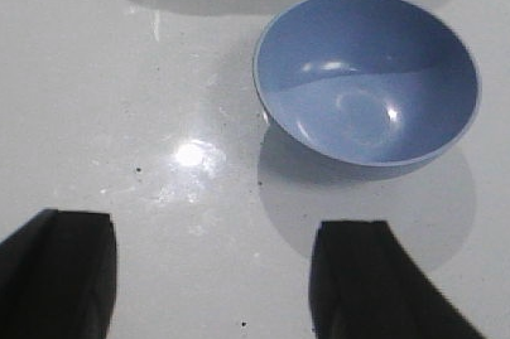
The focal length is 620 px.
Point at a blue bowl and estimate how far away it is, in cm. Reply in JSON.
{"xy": [361, 73], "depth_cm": 43.2}
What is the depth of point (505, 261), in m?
0.362
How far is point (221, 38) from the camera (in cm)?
46.3
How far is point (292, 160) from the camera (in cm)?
40.2
